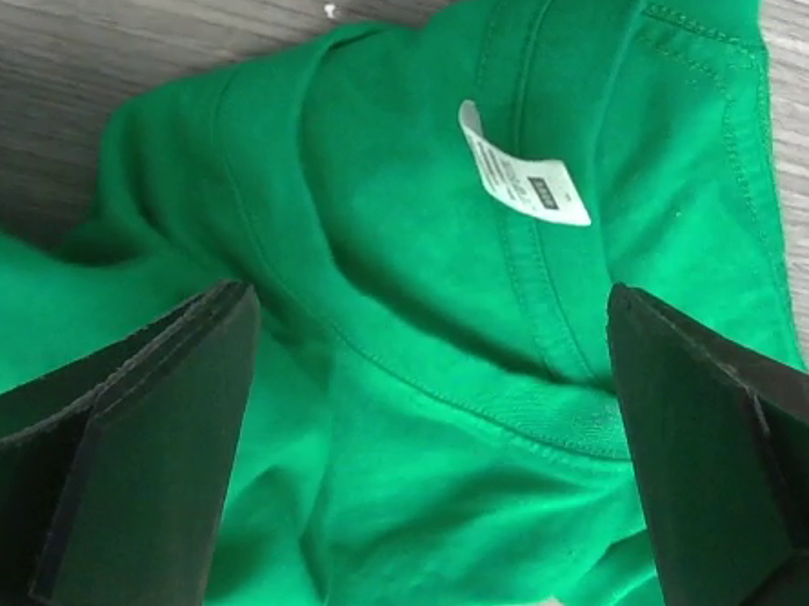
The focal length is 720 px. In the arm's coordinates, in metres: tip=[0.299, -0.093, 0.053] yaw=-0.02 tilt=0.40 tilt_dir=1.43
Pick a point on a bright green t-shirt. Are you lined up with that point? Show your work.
Bright green t-shirt: pixel (435, 468)
Spot straight below the gripper: (425, 227)
Gap right in the picture ~ 0.003 m
Gap up in the picture ~ -0.079 m
Picture right, in the arm's axes = (cos(yaw), sin(yaw)) = (cos(-0.02), sin(-0.02)) = (1.000, -0.020)
Picture up, in the arm's axes = (-sin(yaw), cos(yaw)) = (0.020, 1.000)
Move = gap right * picture right + gap up * picture up = 0.003 * (1.000, -0.020) + (-0.079) * (0.020, 1.000) = (0.001, -0.079) m
New position = tip + move = (0.299, -0.093) + (0.001, -0.079) = (0.300, -0.172) m
Length of the move = sqrt(0.001**2 + (-0.079)**2) = 0.079 m
Lined up (within 0.02 m)? 0.079 >= 0.02, so no
